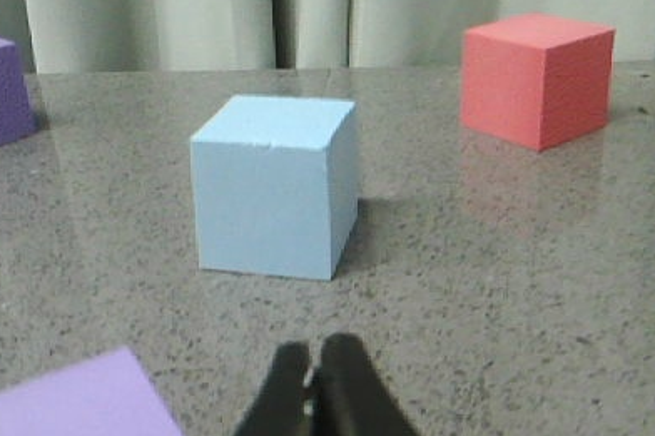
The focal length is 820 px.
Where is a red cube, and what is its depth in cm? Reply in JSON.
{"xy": [535, 69], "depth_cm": 45.1}
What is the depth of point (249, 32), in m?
0.639
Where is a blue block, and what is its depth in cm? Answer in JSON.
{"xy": [276, 166], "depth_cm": 33.4}
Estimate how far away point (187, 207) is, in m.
0.423
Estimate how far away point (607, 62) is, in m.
0.477
